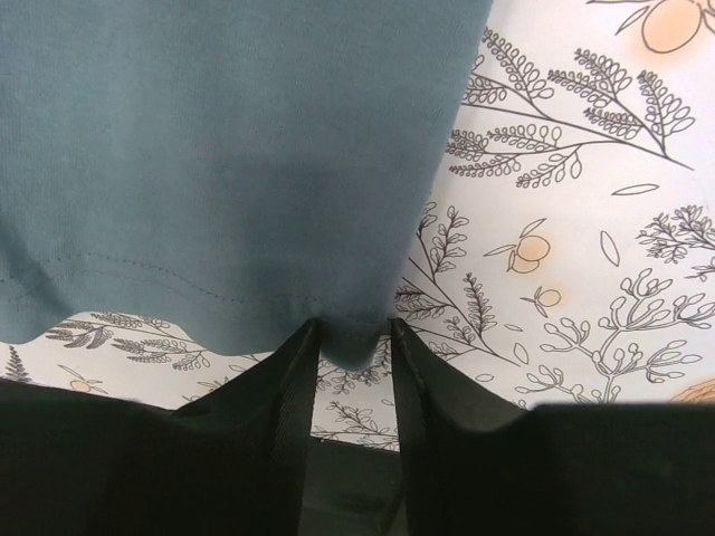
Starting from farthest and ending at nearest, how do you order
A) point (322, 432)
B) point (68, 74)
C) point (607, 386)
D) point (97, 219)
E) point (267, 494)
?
point (322, 432) → point (607, 386) → point (97, 219) → point (68, 74) → point (267, 494)

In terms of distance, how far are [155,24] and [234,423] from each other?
0.089 m

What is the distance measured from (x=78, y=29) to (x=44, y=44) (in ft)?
0.033

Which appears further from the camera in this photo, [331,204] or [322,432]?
[322,432]

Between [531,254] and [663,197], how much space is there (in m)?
0.036

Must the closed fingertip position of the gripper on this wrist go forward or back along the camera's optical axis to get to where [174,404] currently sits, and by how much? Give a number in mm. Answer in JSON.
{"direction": "forward", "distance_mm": 41}

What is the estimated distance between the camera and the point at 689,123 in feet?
0.341

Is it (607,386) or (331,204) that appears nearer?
(331,204)

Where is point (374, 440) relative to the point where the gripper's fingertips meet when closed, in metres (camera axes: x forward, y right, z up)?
(0.043, 0.009, -0.055)

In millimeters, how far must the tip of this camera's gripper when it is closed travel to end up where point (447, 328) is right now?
32

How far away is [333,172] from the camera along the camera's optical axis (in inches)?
4.61

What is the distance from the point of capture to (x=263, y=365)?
0.101 metres

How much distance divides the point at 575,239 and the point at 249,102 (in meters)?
0.096

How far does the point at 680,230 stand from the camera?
0.395 ft

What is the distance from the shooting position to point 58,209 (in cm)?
12.8

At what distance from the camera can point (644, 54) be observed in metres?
0.096

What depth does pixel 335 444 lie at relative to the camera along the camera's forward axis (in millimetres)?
197

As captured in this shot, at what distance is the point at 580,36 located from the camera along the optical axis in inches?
3.76

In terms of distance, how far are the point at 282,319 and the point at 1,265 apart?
85mm

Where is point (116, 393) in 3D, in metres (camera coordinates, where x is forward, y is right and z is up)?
(0.190, -0.105, -0.053)

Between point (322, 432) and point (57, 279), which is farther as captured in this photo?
point (322, 432)

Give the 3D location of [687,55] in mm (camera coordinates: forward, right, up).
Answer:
(96, 73, 48)

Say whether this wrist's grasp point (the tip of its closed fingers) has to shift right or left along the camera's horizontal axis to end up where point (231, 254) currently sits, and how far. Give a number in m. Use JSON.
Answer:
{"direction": "left", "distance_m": 0.037}

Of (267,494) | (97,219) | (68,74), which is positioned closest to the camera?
(267,494)

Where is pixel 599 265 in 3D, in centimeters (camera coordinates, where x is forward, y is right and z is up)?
(12.9, 7.2, 0.2)

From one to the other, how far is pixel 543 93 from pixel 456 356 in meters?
0.091

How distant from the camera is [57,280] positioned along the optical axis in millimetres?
139
